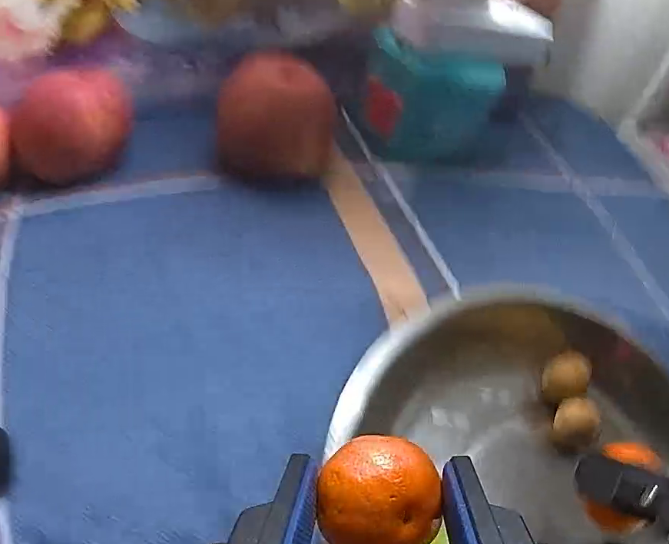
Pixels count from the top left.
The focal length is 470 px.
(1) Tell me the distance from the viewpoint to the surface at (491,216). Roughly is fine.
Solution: 31 cm
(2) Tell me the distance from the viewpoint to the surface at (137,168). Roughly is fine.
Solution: 27 cm
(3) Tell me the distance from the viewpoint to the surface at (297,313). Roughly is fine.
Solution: 22 cm
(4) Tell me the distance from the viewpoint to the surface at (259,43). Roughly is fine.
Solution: 31 cm
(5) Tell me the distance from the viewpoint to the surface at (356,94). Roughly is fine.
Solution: 36 cm
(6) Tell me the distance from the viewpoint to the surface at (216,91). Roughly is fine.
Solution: 32 cm
